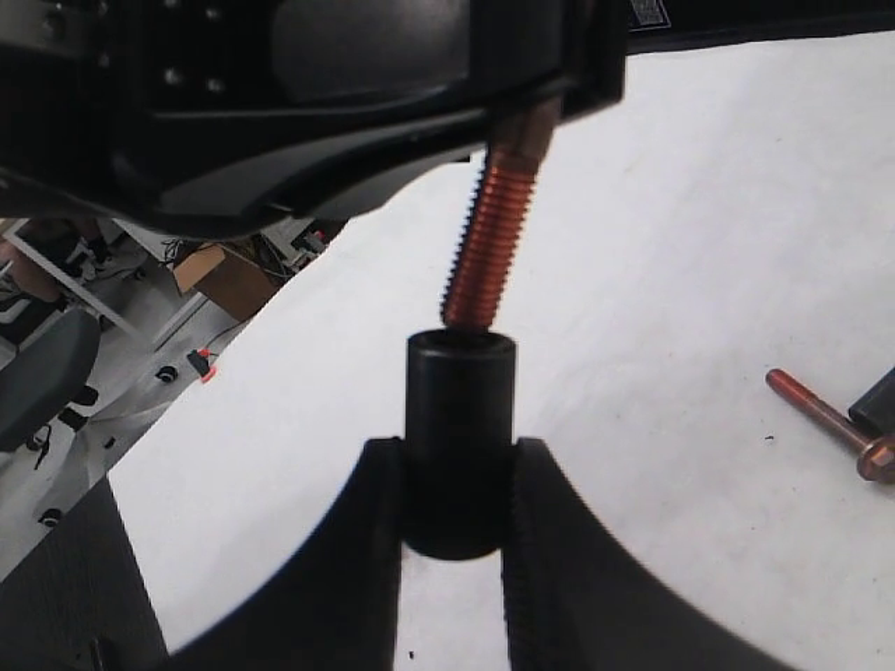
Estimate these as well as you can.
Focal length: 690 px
In the wrist camera image, does the copper-coloured bolt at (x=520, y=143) need to be moved right or left to be at the cardboard box at (x=228, y=278)?
A) left
B) right
Answer: A)
In comparison to the copper-coloured bolt, how is the cardboard box at (x=228, y=278) placed relative to the camera: farther or closer?
A) farther
B) closer
Answer: A)
